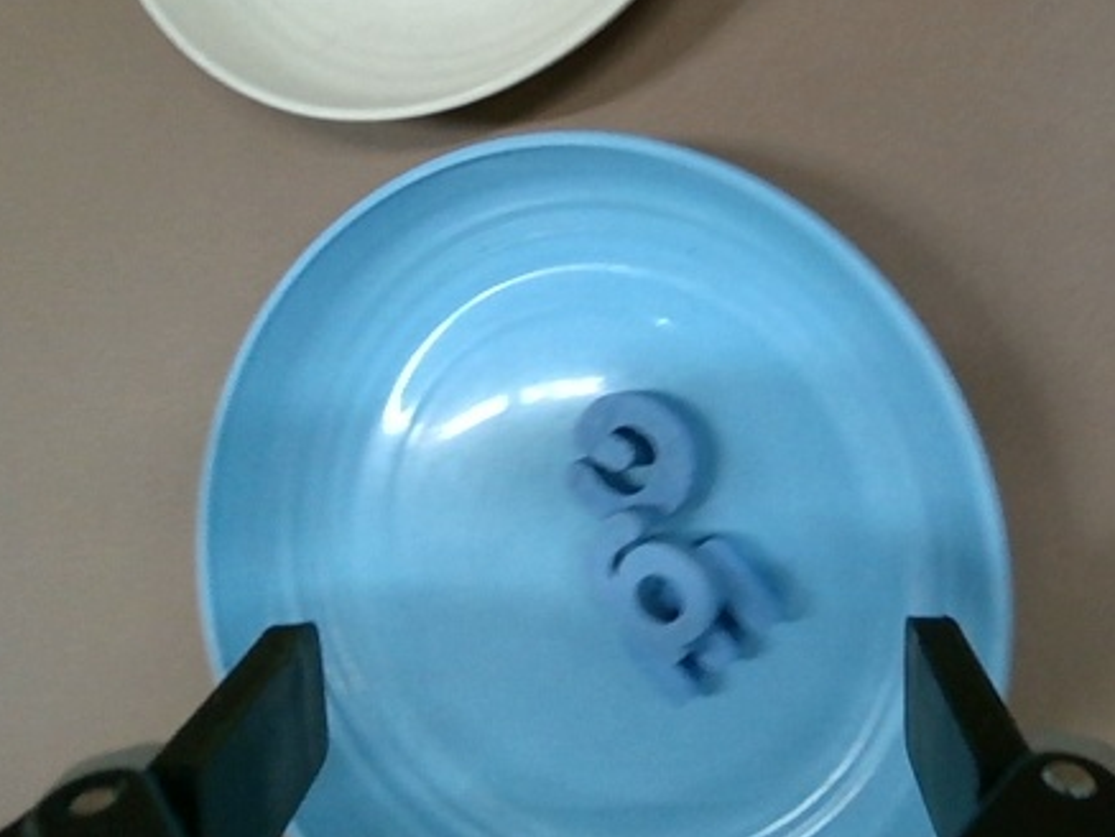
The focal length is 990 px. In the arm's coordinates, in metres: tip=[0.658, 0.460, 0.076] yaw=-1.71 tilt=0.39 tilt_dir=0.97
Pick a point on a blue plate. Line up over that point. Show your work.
Blue plate: pixel (537, 276)
Spot straight below the gripper: (726, 552)
Offset right in the picture ≈ -0.049 m
Offset up in the picture ≈ 0.064 m
Picture right, in the arm's axes = (cos(yaw), sin(yaw)) = (cos(-1.71), sin(-1.71)) = (-0.139, -0.990)
Picture up, in the arm's axes = (-sin(yaw), cos(yaw)) = (0.990, -0.139)
Move = offset right × picture right + offset up × picture up = -0.049 × (-0.139, -0.990) + 0.064 × (0.990, -0.139) = (0.070, 0.040) m
Target = tip + move = (0.658, 0.460) + (0.070, 0.040) = (0.728, 0.500) m
Length of the move = √(0.070² + 0.040²) = 0.081 m
Lined up already (within 0.02 m)? 0.081 ≥ 0.02, so no
